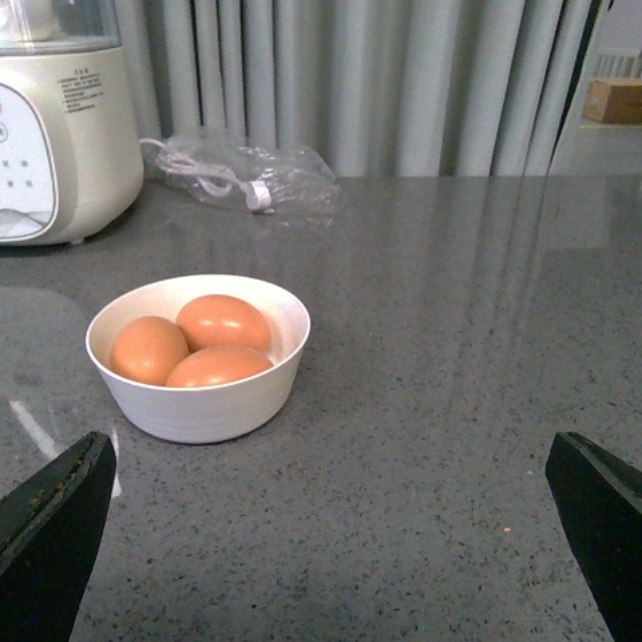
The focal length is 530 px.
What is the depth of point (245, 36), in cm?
62.6
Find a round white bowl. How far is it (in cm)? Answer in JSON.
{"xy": [218, 413], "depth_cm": 24.8}
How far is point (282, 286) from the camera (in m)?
0.426
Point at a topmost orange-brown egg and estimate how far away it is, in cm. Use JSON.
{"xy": [213, 320], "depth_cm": 30.1}
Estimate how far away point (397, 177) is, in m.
0.694
